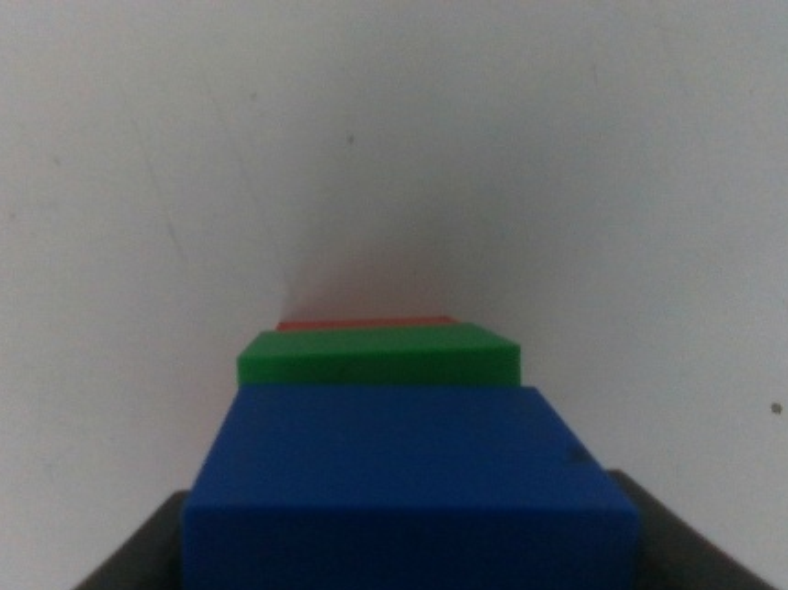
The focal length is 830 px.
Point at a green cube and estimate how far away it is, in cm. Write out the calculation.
Position in the image: (453, 354)
Endpoints: (242, 352), (519, 354)
Apparent size = √((519 − 242)² + (354 − 352)²) = 277 px
Physical size ≈ 5.7 cm
Depth = focal length × physical size / apparent size = 830 × 5.7 / 277 = 17.1 cm
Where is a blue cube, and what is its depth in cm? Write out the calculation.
Position in the image: (413, 523)
Endpoints: (184, 522), (636, 522)
Apparent size = 636 − 184 = 452 px
Physical size ≈ 5.3 cm
Depth = focal length × physical size / apparent size = 830 × 5.3 / 452 = 9.7 cm
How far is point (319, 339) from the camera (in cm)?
19.0
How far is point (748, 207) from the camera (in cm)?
23.5
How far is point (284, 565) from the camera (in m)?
0.093
